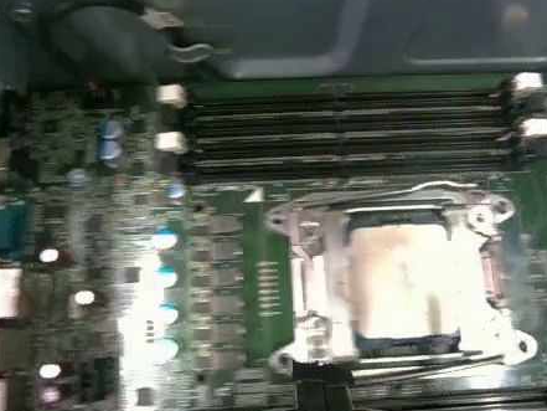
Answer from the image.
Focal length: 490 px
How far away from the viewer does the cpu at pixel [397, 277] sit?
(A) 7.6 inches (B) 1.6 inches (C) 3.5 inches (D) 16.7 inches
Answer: A
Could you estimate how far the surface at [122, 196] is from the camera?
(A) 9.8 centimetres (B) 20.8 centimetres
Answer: B
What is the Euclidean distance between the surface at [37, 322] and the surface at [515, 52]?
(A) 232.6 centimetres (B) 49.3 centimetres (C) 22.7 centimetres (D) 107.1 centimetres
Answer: C
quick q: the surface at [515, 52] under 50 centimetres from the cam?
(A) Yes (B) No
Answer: A
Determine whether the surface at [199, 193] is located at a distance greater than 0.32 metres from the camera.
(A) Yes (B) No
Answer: B
